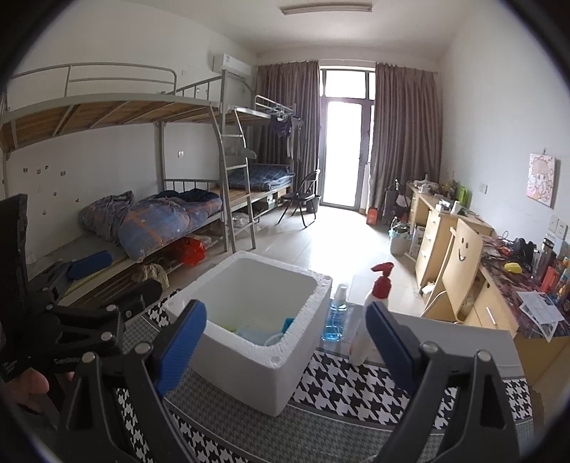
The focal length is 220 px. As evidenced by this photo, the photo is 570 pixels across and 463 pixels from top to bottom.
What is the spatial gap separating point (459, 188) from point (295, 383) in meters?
2.69

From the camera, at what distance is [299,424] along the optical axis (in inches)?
9.25

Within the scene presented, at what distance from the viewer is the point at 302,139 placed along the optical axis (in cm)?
340.7

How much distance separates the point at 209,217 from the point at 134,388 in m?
1.94

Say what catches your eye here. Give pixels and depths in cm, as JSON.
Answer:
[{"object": "houndstooth cloth", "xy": [356, 384], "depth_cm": 29.6}, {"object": "small blue bottle", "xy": [335, 316], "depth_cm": 36.4}, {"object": "white foam box", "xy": [263, 360], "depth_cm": 18.3}]

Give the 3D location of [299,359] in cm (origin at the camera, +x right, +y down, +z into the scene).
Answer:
(1.7, 14.3, 24.1)

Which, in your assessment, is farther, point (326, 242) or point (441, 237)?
point (326, 242)

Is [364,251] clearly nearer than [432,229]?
No

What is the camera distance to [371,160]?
3194mm

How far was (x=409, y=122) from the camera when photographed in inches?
105.42

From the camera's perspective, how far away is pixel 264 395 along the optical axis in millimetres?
212

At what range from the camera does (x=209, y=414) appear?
0.24 meters

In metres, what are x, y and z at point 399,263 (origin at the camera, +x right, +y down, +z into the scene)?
(1.231, 0.226, 2.139)

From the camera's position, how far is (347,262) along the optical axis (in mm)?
2152

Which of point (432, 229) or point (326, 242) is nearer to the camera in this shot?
point (432, 229)

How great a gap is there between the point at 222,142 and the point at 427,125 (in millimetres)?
3108

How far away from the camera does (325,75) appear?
297.9 centimetres

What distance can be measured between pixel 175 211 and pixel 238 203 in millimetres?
962
